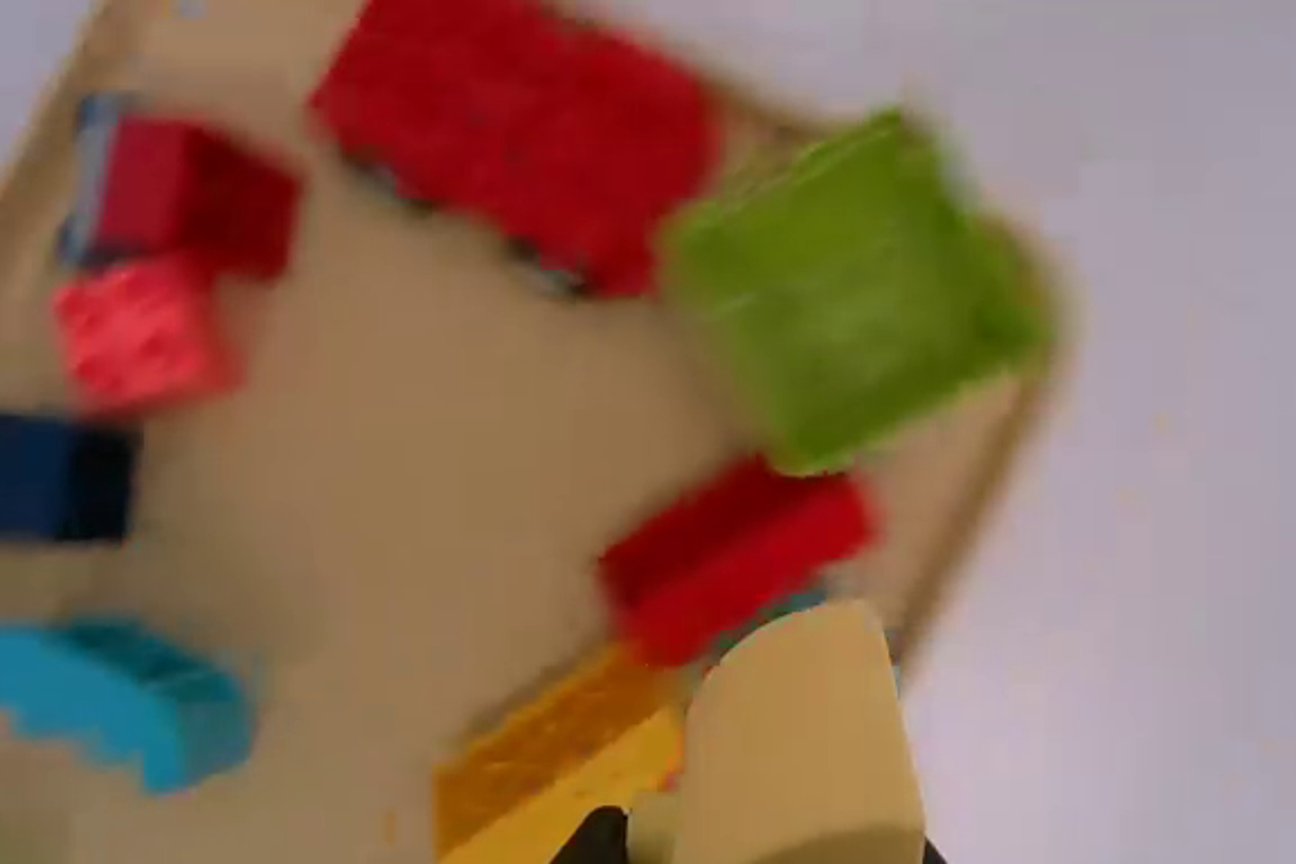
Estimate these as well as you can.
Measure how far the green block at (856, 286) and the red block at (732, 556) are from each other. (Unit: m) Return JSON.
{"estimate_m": 0.068}
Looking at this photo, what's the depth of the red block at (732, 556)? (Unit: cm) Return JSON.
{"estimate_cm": 19.7}
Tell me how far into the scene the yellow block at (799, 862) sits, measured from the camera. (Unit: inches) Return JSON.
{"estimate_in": 2.5}
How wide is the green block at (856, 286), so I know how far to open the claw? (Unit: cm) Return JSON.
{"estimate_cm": 6.6}
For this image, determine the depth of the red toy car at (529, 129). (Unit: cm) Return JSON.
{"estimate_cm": 20.6}
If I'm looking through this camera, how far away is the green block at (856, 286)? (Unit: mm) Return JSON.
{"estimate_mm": 201}
